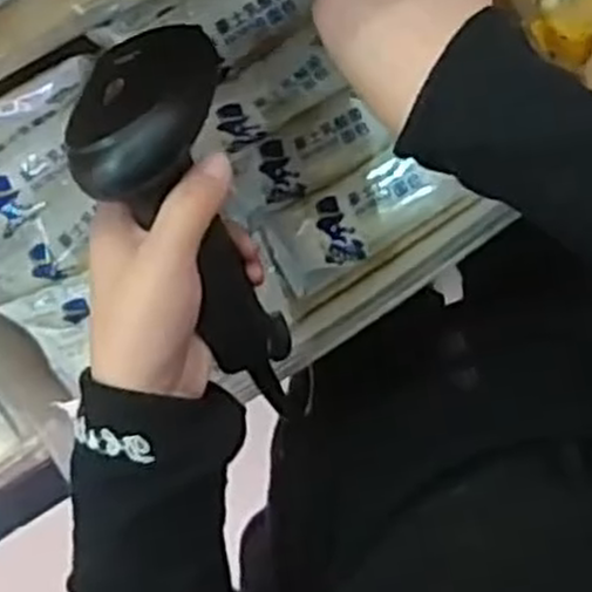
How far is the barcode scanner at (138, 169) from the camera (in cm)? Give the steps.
Edges: (182, 23), (281, 415)
Actual size ≈ 18.1 cm
Size in pixels = √((281 − 182)² + (415 − 23)²) = 404 px
Focal length ≈ 900 px
Depth = focal length × actual size / size in pixels = 900 × 18.1 / 404 = 40.3 cm
